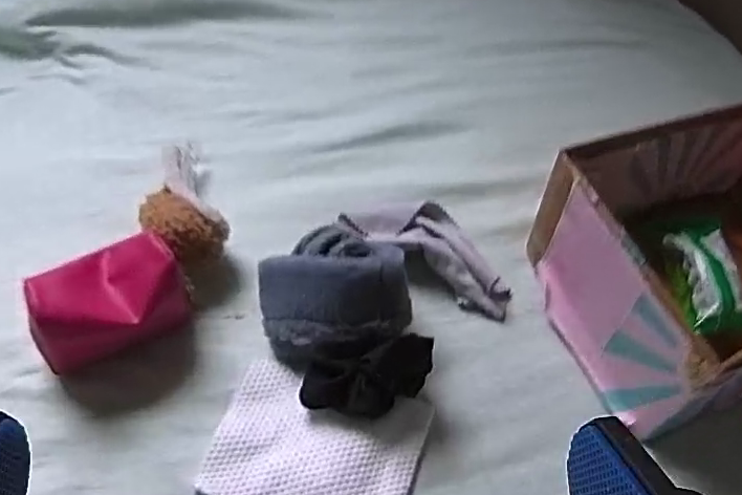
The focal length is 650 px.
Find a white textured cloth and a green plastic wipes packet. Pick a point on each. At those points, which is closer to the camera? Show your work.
White textured cloth: at (321, 472), depth ~ 34.8 cm
Green plastic wipes packet: at (705, 278), depth ~ 38.5 cm
Compare the depths: 34.8 < 38.5
Closer: white textured cloth
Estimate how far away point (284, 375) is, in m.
0.393
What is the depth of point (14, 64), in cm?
59.5
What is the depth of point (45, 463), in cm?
34.7
